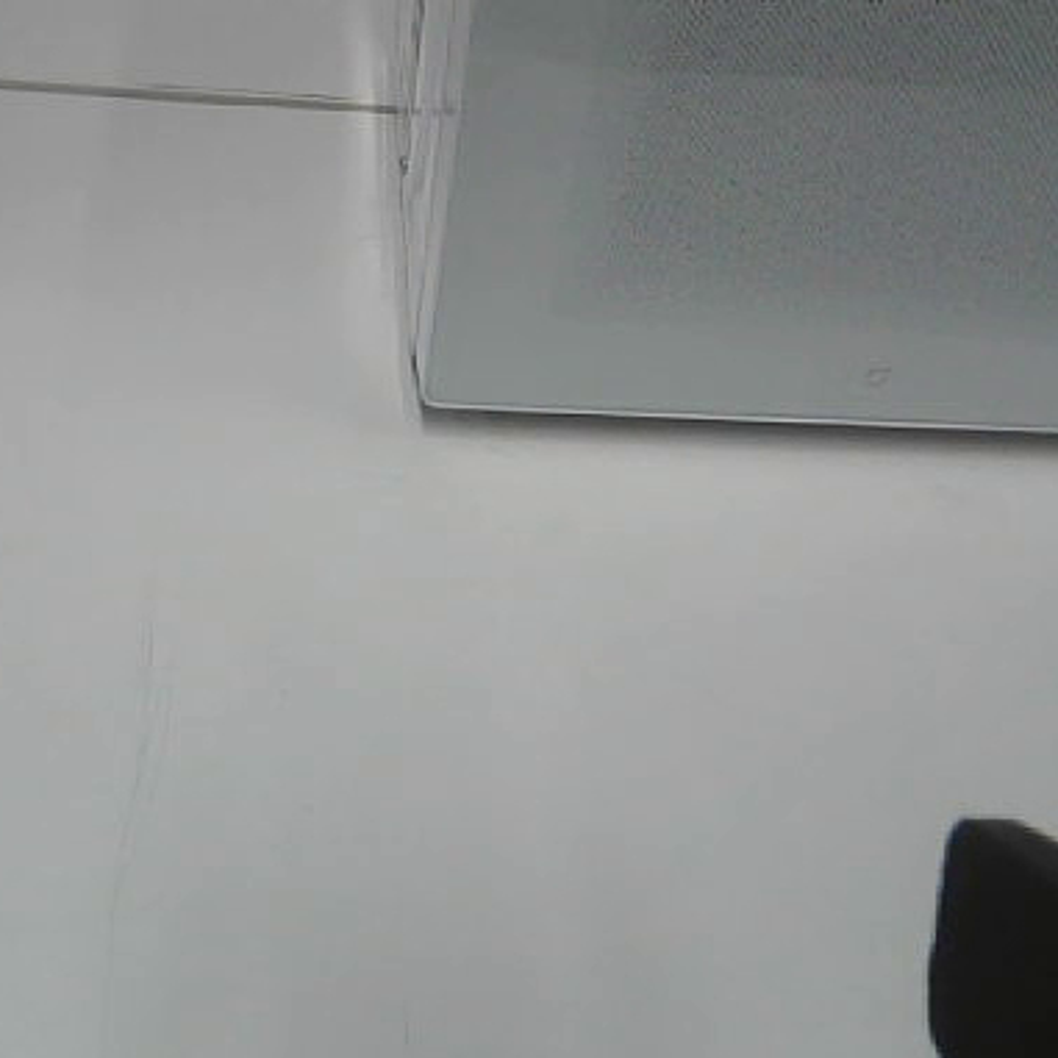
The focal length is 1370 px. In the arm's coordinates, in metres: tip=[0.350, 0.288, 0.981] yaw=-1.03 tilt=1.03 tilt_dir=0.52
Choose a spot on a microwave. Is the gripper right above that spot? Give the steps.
Microwave: at (987, 215)
Spot straight below the gripper: below the picture
Offset right in the picture ≈ 0.216 m
Offset up in the picture ≈ 0.353 m
Picture right, in the arm's axes = (cos(yaw), sin(yaw)) = (cos(-1.03), sin(-1.03)) = (0.515, -0.857)
Picture up, in the arm's axes = (-sin(yaw), cos(yaw)) = (0.857, 0.515)
Move = offset right × picture right + offset up × picture up = 0.216 × (0.515, -0.857) + 0.353 × (0.857, 0.515) = (0.414, -0.003) m
New position = tip + move = (0.350, 0.288) + (0.414, -0.003) = (0.764, 0.285) m
Distance to move = √(0.414² + (-0.003)²) = 0.414 m
Lined up (within 0.02 m)? 0.414 ≥ 0.02, so no
